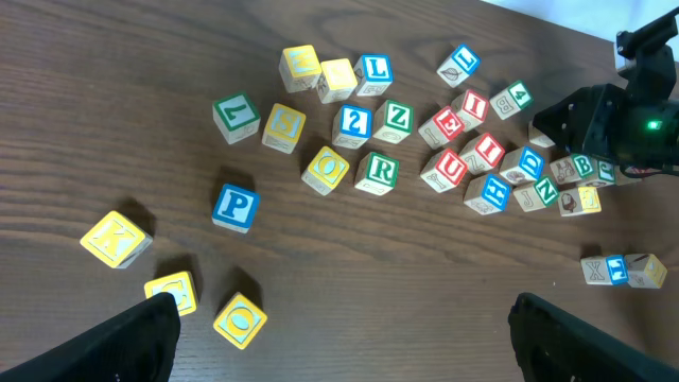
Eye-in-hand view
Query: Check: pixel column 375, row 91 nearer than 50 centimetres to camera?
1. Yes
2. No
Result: 1
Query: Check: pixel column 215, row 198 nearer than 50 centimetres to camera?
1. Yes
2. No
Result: 1
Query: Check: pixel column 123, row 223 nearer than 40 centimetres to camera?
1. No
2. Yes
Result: 2
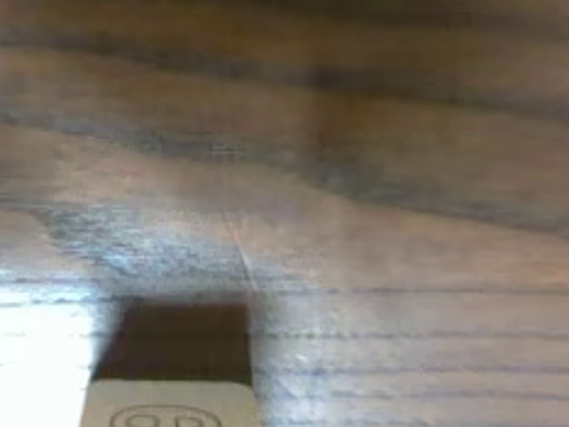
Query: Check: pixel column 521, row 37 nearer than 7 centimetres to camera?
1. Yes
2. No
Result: 2
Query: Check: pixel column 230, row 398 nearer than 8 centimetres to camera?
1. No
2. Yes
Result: 1
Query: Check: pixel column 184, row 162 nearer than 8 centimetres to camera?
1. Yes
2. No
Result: 2
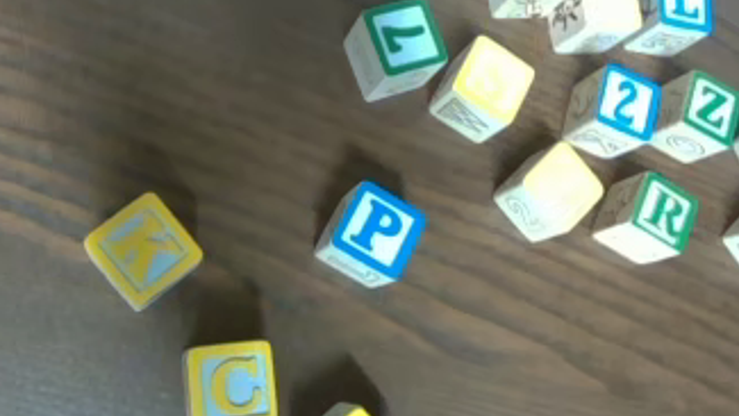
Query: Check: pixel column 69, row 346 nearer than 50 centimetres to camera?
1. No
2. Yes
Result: 2
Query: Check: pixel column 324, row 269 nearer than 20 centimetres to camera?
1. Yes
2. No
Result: 2
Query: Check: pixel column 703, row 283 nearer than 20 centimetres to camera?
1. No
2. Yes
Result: 1
